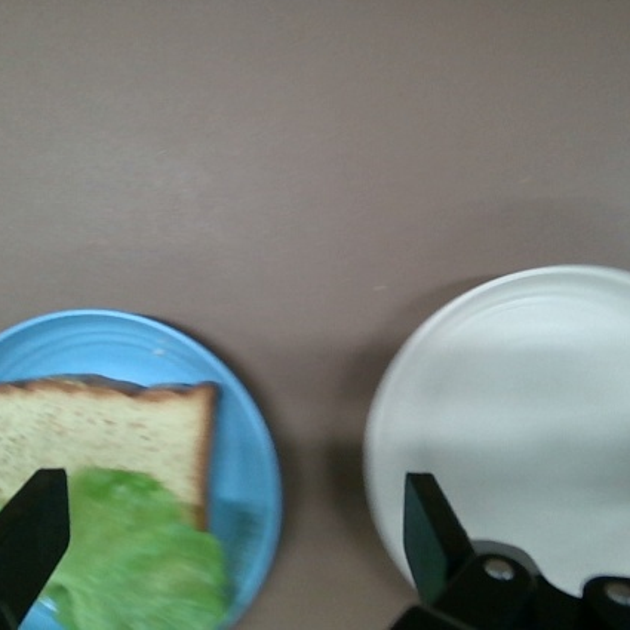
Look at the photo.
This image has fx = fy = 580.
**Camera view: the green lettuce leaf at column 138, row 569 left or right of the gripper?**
left

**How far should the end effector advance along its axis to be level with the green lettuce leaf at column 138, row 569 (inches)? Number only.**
4.5

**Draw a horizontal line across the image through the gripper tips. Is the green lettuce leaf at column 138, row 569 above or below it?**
below

